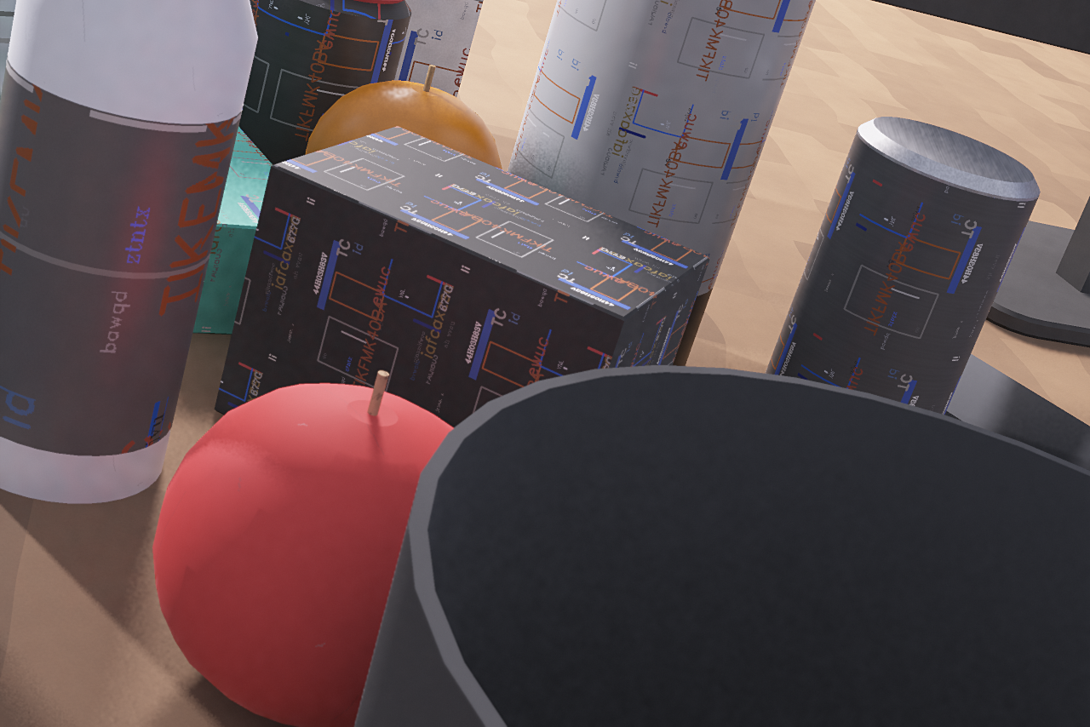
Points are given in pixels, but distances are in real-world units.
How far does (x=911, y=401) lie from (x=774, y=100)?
0.117 meters

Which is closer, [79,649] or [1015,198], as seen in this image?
[79,649]

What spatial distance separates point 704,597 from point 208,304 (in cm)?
24.5

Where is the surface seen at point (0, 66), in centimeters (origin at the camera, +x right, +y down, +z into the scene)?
(-20.1, -10.9, 61.2)

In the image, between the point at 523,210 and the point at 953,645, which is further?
the point at 523,210

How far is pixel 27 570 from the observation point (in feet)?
1.353

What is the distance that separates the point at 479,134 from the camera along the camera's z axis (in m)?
0.634

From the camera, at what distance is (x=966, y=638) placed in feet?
1.227

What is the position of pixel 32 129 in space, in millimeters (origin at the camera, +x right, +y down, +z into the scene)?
(-125, -57, 405)

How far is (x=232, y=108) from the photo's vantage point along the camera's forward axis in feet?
1.376

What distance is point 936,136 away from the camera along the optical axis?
585 mm

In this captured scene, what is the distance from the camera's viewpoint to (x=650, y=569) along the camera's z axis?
0.364m

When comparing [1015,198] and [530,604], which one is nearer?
[530,604]

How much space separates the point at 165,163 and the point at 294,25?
0.280 m

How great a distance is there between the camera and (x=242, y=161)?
0.602 metres

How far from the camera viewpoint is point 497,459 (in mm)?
309

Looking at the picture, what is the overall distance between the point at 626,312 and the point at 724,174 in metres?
0.148
